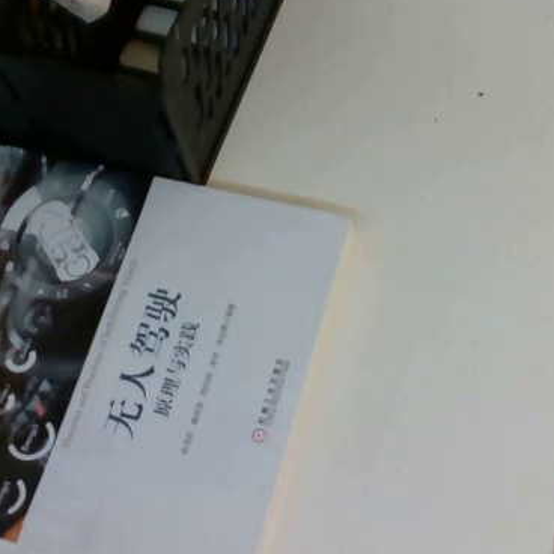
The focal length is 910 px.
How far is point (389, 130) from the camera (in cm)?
47.6
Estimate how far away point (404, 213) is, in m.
0.457
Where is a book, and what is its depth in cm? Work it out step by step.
Pixel: (60, 348)
Edge pixels: (3, 544), (106, 168)
Span in the image = √((106 - 3)² + (544 - 168)²) = 390 px
Actual span ≈ 19.4 cm
Distance from the camera = focal length · actual span / span in the image = 910 · 19.4 / 390 = 45.3 cm
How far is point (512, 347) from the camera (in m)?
0.424
